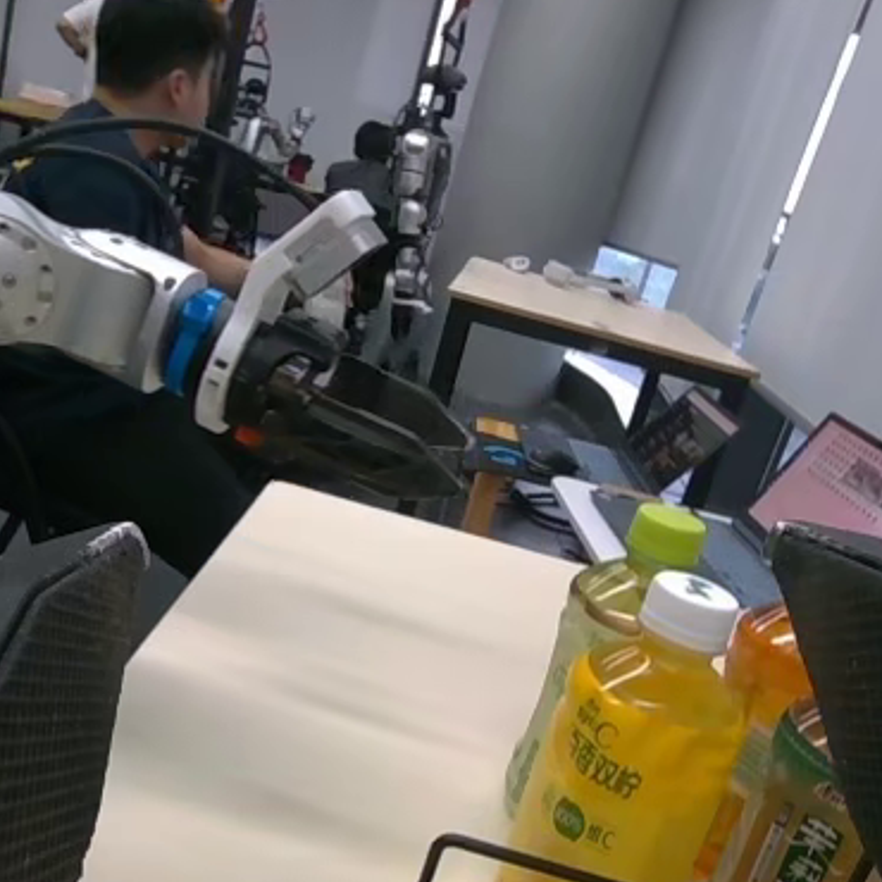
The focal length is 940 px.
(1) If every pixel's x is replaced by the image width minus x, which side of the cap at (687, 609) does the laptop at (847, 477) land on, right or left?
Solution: left
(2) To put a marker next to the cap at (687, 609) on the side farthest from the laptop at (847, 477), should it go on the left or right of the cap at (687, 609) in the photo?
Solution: left
